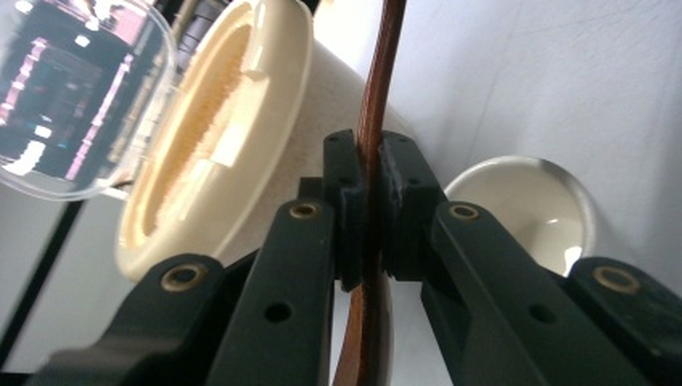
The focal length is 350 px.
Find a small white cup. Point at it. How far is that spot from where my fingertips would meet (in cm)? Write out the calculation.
Where the fingertips would meet: pixel (356, 178), depth ≈ 10.8 cm
Small white cup: pixel (521, 187), depth ≈ 14.9 cm
Forward = object depth − fingertip depth = 14.9 − 10.8 = 4.1 cm
Right of the fingertips ≈ 7.3 cm
Down from the fingertips ≈ 0.2 cm
Distance = √(forward² + right² + down²) = √(4.1² + 7.3² + 0.2²) = 8.4 cm
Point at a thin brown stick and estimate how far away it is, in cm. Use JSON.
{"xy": [362, 369], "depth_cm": 9.2}
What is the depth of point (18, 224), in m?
1.32
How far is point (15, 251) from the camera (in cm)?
131.9
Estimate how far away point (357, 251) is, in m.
0.09
